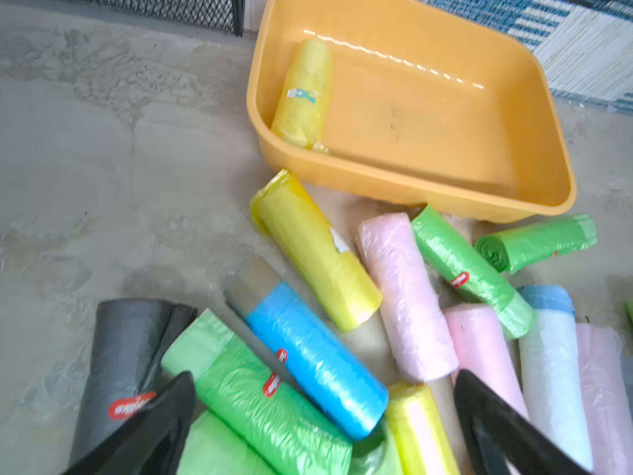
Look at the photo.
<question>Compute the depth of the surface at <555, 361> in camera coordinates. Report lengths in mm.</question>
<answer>240</answer>
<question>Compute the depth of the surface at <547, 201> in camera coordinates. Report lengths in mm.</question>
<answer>285</answer>
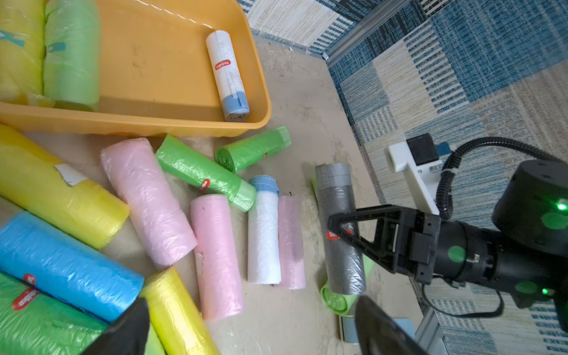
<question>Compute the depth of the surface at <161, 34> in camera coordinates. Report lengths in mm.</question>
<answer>346</answer>
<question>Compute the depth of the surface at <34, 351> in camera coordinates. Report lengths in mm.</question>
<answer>156</answer>
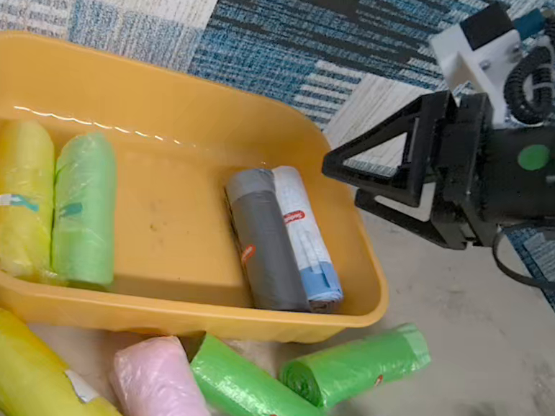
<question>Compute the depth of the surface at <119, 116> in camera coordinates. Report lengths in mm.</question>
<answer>467</answer>
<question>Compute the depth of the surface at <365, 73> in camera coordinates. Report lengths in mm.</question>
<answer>610</answer>
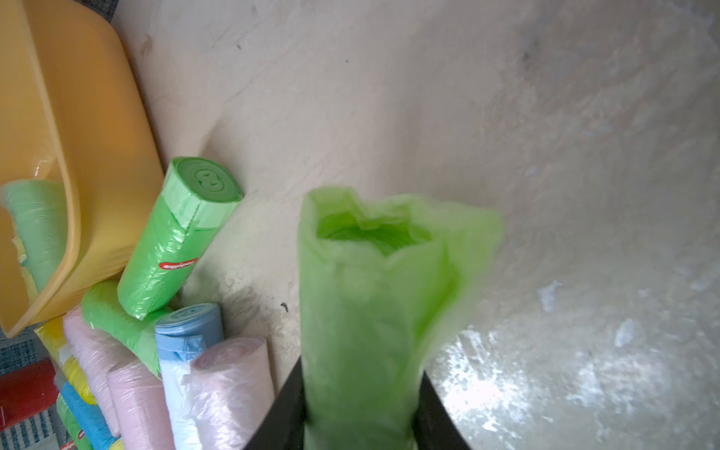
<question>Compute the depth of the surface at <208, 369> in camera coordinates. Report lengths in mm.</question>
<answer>166</answer>
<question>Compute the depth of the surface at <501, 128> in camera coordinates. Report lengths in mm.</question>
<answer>115</answer>
